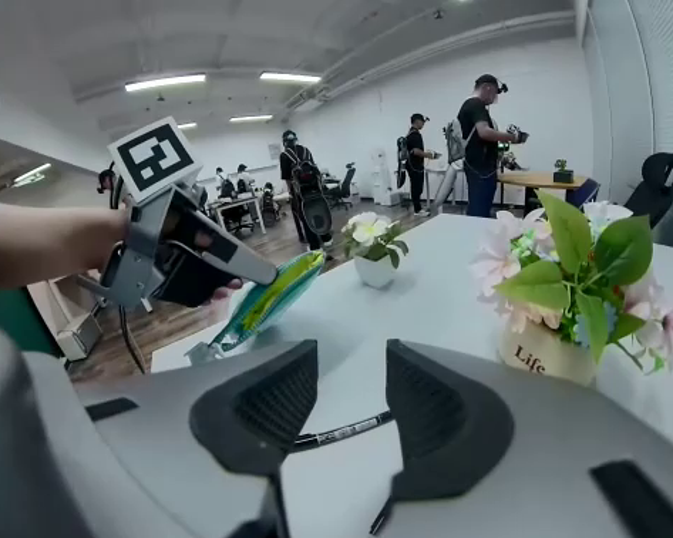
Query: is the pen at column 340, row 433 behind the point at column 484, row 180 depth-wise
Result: Nope
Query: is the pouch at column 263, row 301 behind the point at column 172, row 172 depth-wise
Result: Yep
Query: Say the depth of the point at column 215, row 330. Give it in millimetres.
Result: 385 mm
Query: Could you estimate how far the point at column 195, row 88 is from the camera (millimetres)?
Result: 3164 mm
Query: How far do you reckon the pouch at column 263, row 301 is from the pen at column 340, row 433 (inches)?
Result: 6 in
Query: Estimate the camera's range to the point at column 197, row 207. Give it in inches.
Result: 6 in
